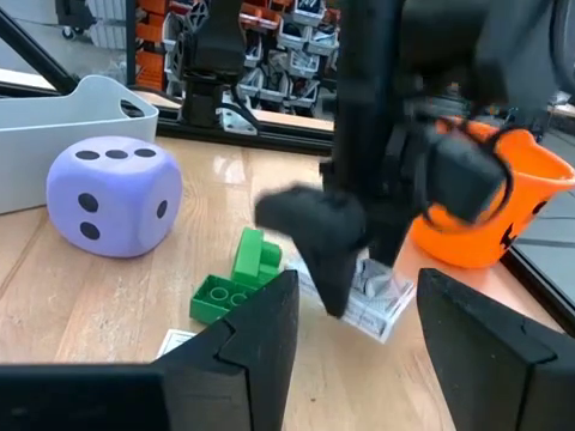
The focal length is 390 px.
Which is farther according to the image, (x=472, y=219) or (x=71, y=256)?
(x=71, y=256)

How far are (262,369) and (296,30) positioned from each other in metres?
2.16

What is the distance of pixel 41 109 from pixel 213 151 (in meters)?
0.20

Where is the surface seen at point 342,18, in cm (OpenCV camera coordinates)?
(3.2, -11.6, 22.6)

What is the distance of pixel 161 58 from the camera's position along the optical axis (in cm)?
229.6

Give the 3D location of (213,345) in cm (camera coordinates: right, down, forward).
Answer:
(-1.2, 2.1, 6.5)

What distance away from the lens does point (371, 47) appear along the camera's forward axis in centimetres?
21.2

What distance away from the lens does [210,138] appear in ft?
1.91

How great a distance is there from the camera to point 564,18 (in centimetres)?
15.6

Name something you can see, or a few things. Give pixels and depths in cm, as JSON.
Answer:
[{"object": "green studded plastic block", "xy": [235, 285], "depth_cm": 30.3}]

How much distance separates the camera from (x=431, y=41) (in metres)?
0.18

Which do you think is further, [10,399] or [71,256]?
[71,256]

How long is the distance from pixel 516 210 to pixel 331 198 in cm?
24.9

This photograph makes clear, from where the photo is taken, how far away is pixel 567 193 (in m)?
3.23

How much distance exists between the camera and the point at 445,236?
405 millimetres

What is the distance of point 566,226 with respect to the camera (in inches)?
104.20

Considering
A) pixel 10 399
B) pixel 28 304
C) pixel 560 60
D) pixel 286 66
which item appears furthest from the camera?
pixel 286 66

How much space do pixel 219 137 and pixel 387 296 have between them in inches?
14.33
